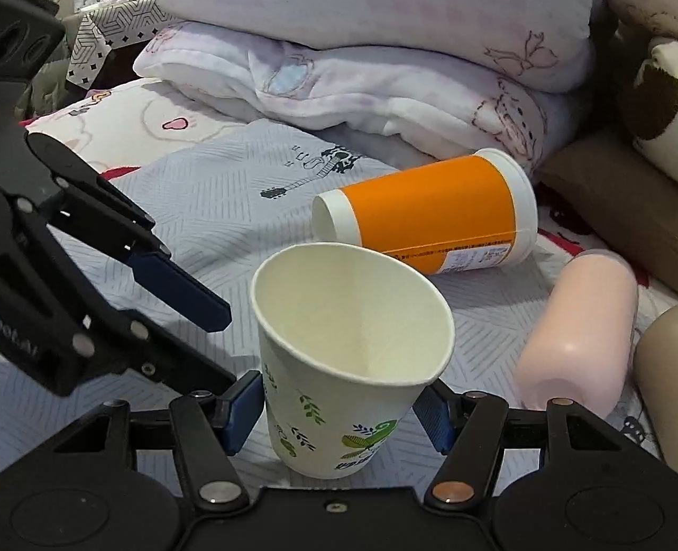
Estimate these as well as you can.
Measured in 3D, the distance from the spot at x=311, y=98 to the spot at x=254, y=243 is 21.0 cm.
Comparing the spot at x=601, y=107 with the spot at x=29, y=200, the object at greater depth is the spot at x=601, y=107.
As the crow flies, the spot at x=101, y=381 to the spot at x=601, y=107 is 56.1 cm.
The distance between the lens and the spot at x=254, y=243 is 27.4 cm.
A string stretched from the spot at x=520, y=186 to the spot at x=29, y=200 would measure 26.4 cm.
